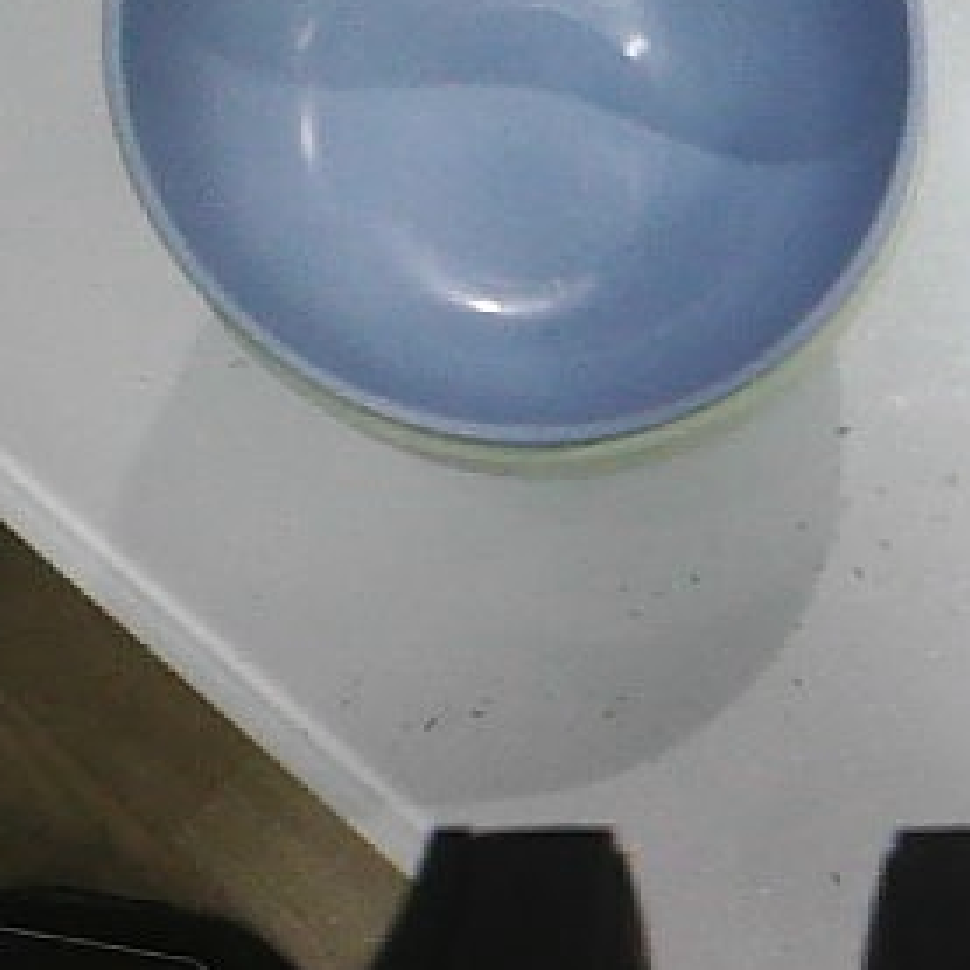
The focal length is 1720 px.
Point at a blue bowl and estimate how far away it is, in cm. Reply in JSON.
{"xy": [513, 36], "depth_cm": 34.3}
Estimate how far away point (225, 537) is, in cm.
33.9
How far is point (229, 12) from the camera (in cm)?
30.8
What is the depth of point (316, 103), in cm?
32.9
